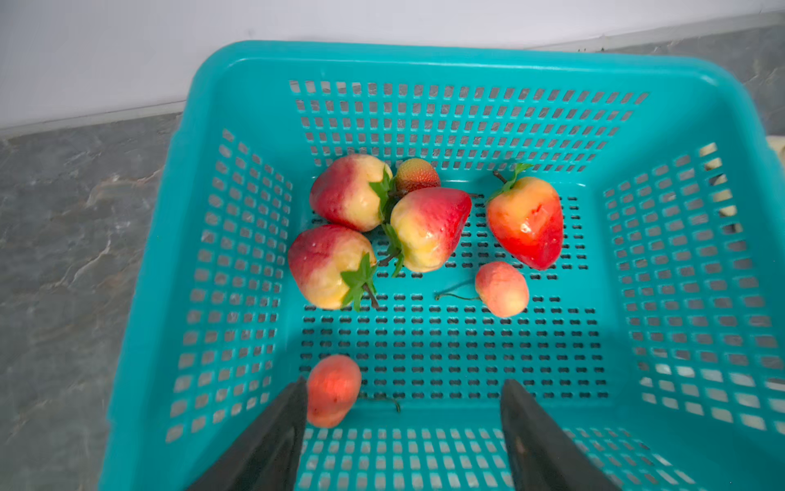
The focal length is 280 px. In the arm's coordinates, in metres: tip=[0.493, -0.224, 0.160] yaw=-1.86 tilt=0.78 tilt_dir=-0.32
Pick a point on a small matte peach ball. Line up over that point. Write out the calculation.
Small matte peach ball: at (333, 391)
Spot straight below the gripper: (389, 364)
Error right in the picture ≈ -0.037 m
Error up in the picture ≈ -0.012 m
Picture right, in the arm's axes = (cos(yaw), sin(yaw)) = (cos(-1.86), sin(-1.86)) = (-0.285, -0.958)
Picture up, in the arm's axes = (-sin(yaw), cos(yaw)) = (0.958, -0.285)
Move = error right × picture right + error up × picture up = -0.037 × (-0.285, -0.958) + (-0.012) × (0.958, -0.285) = (-0.001, 0.039) m
Target = tip + move = (0.493, -0.224) + (-0.001, 0.039) = (0.492, -0.185) m
Length of the move = √((-0.001)² + 0.039²) = 0.039 m
Lined up before moving (within 0.02 m)? 0.039 ≥ 0.02, so no
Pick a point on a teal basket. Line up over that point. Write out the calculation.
Teal basket: at (424, 55)
Spot straight below the gripper: (389, 364)
Error right in the picture ≈ 0.021 m
Error up in the picture ≈ 0.179 m
Picture right, in the arm's axes = (cos(yaw), sin(yaw)) = (cos(-1.86), sin(-1.86)) = (-0.285, -0.958)
Picture up, in the arm's axes = (-sin(yaw), cos(yaw)) = (0.958, -0.285)
Move = error right × picture right + error up × picture up = 0.021 × (-0.285, -0.958) + 0.179 × (0.958, -0.285) = (0.165, -0.071) m
Target = tip + move = (0.493, -0.224) + (0.165, -0.071) = (0.658, -0.295) m
Length of the move = √(0.165² + (-0.071)²) = 0.180 m
Lined up before moving (within 0.02 m)? 0.180 ≥ 0.02, so no
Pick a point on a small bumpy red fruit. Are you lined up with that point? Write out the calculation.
Small bumpy red fruit: at (416, 174)
Spot straight below the gripper: (389, 364)
Error right in the picture ≈ 0.022 m
Error up in the picture ≈ 0.141 m
Picture right, in the arm's axes = (cos(yaw), sin(yaw)) = (cos(-1.86), sin(-1.86)) = (-0.285, -0.958)
Picture up, in the arm's axes = (-sin(yaw), cos(yaw)) = (0.958, -0.285)
Move = error right × picture right + error up × picture up = 0.022 × (-0.285, -0.958) + 0.141 × (0.958, -0.285) = (0.129, -0.061) m
Target = tip + move = (0.493, -0.224) + (0.129, -0.061) = (0.622, -0.285) m
Length of the move = √(0.129² + (-0.061)²) = 0.143 m
Lined up (within 0.02 m)? 0.143 ≥ 0.02, so no
